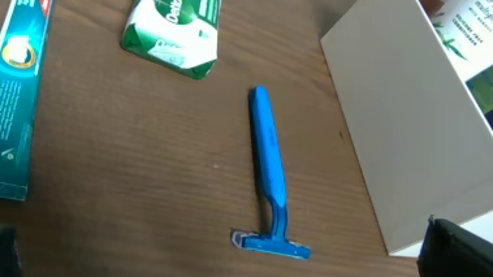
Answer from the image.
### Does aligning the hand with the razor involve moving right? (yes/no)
yes

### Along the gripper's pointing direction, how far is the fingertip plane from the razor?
Measured along the approach axis, the fingertips are short of the razor by 9.0 centimeters.

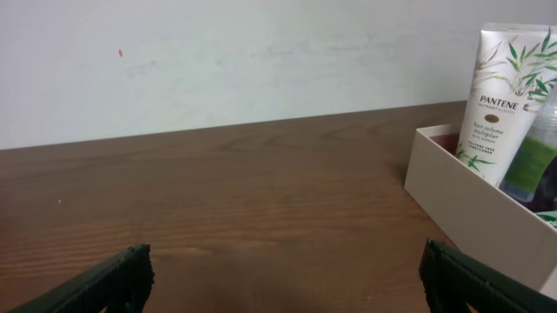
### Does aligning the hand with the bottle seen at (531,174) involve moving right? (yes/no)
yes

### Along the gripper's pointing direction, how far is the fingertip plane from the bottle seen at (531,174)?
Measured along the approach axis, the fingertips are short of the bottle seen at (531,174) by 20.5 centimeters.

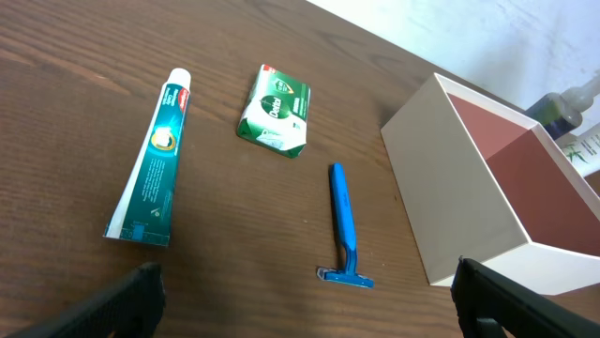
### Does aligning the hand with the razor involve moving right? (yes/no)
yes

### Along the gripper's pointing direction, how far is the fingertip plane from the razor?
Measured along the approach axis, the fingertips are short of the razor by 9.1 centimeters.

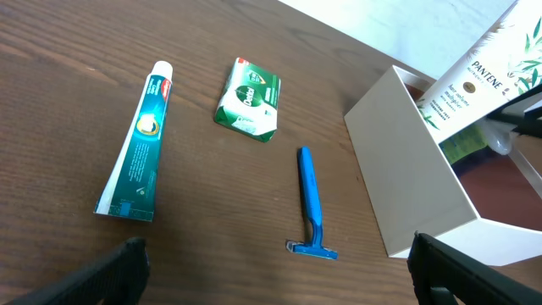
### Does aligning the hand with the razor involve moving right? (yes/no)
yes

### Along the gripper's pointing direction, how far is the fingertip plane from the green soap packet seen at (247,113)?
Measured along the approach axis, the fingertips are short of the green soap packet seen at (247,113) by 17.3 centimeters.

